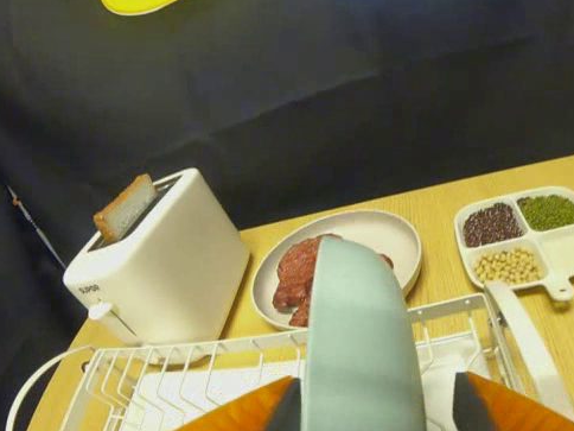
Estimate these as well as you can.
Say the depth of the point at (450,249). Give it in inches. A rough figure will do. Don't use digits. Sixteen inches.
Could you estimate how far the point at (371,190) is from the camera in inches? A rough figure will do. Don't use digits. Twenty-seven inches.
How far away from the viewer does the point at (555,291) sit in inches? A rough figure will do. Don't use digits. Eleven inches.
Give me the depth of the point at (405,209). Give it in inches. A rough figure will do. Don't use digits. Twenty-one inches.
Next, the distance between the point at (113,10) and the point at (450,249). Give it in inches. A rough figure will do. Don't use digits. Twenty-nine inches.
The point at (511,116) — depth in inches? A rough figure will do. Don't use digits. Twenty-two inches.
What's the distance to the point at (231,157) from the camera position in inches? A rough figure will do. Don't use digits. Twenty-seven inches.
